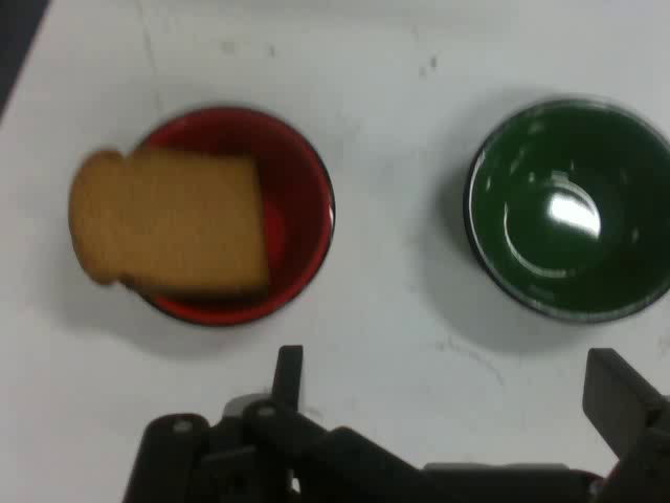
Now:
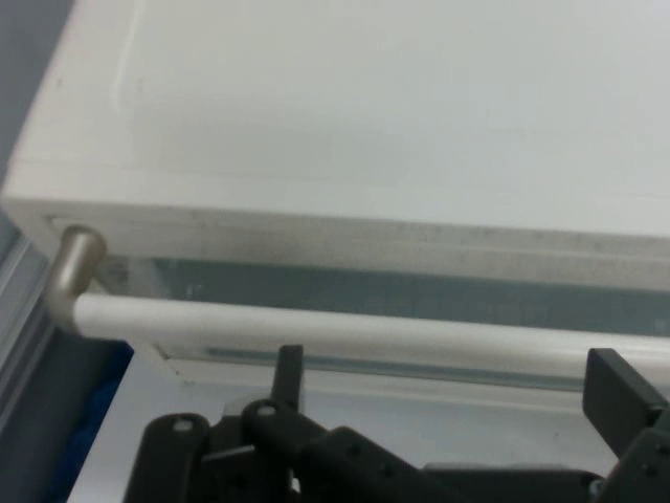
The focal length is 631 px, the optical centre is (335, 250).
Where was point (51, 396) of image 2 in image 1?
out of view
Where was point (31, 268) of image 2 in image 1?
out of view
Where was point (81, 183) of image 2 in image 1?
out of view
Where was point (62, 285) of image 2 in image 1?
out of view
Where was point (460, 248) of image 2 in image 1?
out of view
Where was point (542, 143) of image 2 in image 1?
out of view
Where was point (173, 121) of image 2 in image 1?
out of view
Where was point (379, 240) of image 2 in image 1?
out of view
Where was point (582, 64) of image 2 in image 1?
out of view
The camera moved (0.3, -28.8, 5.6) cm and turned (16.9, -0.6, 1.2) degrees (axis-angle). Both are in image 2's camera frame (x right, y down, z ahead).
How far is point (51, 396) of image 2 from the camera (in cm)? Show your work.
In image 1: out of view, so can't triangulate
Depth by eye ~ 75.4 cm
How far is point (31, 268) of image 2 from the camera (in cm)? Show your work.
In image 1: out of view, so can't triangulate
Depth by eye ~ 67.8 cm
